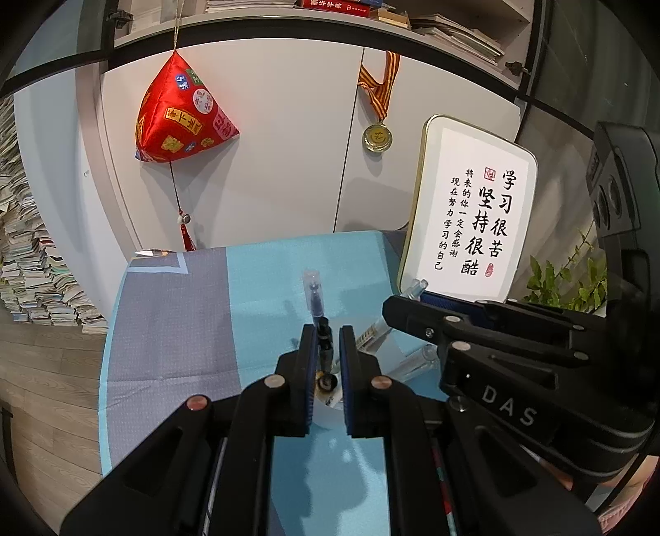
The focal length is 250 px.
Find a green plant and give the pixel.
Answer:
(567,276)

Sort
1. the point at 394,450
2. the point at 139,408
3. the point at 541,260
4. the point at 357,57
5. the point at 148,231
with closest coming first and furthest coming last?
the point at 394,450, the point at 139,408, the point at 357,57, the point at 148,231, the point at 541,260

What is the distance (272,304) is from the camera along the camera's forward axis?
29.6cm

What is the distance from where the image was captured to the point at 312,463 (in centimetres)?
17.7

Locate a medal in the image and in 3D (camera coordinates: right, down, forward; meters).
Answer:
(378, 136), at (0.099, -0.282, 0.480)

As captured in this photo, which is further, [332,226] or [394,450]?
[332,226]

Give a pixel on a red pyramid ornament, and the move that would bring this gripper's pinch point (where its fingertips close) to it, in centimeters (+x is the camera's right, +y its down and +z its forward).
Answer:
(182, 114), offset (-21.1, -25.4, 13.1)

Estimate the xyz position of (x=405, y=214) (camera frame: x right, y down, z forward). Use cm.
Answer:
(20.9, -15.4, 68.3)

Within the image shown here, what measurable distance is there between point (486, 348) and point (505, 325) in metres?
0.057

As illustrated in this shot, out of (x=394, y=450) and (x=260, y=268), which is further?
(x=260, y=268)

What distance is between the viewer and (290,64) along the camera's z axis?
1.118ft

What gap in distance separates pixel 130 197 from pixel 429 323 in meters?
0.616

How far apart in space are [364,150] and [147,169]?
47.8 centimetres

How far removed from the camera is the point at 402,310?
0.433 ft

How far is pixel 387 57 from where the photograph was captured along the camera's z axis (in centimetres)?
36.0

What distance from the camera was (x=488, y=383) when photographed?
0.061m

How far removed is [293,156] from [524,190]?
432 mm

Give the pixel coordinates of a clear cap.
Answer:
(316, 303)

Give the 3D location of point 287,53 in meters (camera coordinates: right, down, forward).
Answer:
(-0.079, -0.384, 0.324)

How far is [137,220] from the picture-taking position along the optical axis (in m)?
0.465

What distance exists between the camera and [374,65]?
37.1cm
